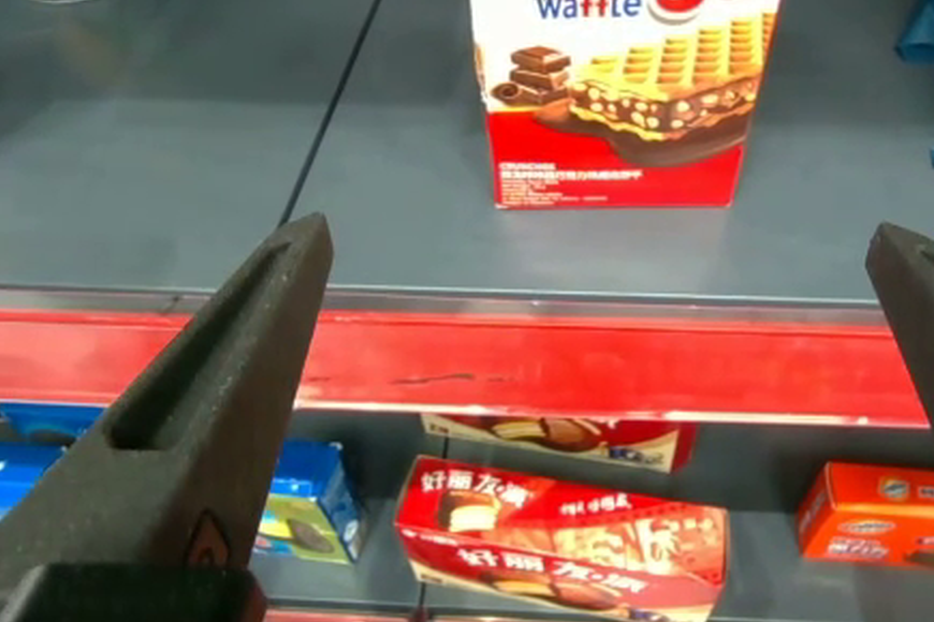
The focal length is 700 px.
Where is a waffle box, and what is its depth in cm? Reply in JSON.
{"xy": [621, 35], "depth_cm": 23.3}
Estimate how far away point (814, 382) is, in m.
0.25
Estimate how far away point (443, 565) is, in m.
0.54
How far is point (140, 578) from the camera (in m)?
0.06
